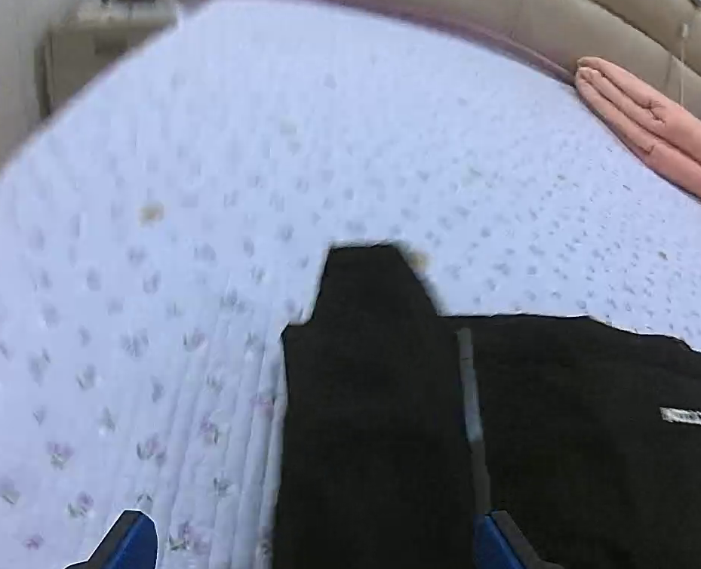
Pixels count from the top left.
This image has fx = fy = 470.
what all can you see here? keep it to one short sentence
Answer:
there's a bed with a floral cover, a black piece of clothing, a folded pink cloth, a beige headboard, a small bedside table and two gripper fingertips.
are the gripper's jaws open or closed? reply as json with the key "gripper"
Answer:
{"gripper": "open"}
Estimate depth: the spot at x=496, y=200. Answer in cm. Reply in plain English.
Answer:
About 55.7 cm from the camera.
I want the one farther from the camera, the nightstand located at x=102, y=41 or the pale blue floral quilt located at x=102, y=327. Reply in plain English.
Answer:
The nightstand, it's more distant.
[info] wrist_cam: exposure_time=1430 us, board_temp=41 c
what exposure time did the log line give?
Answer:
1430 us
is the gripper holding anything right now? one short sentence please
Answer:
no, there's nothing held between its fingers.
